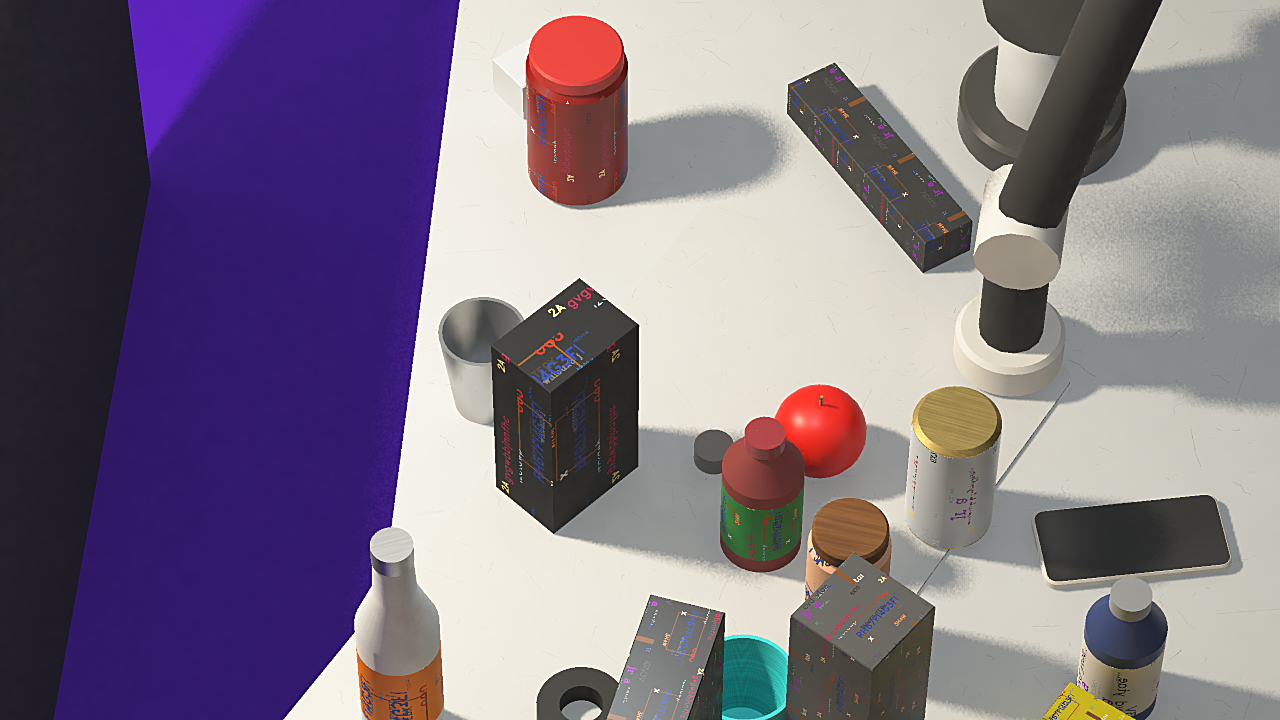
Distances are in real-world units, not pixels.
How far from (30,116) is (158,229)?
0.652 meters

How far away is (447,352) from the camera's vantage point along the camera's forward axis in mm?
3360

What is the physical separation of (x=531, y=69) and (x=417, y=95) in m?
1.047

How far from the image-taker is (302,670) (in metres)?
4.072

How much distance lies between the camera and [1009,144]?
3.555m

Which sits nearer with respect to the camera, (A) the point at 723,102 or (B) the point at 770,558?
(B) the point at 770,558

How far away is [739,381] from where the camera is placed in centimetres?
344.8

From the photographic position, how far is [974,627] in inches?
130.30

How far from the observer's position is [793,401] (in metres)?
3.360

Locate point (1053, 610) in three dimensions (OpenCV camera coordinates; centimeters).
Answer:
(30.7, 18.6, 331.9)

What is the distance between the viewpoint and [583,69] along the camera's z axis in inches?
135.91

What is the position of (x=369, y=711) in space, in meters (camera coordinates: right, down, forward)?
(-0.193, 0.251, 3.192)

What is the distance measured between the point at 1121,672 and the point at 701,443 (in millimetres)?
389

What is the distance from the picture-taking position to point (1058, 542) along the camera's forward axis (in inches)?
131.79

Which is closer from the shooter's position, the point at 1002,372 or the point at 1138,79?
the point at 1002,372

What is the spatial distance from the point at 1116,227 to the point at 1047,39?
0.600 feet

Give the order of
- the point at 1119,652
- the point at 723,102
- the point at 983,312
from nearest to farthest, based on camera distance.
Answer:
the point at 1119,652 → the point at 983,312 → the point at 723,102
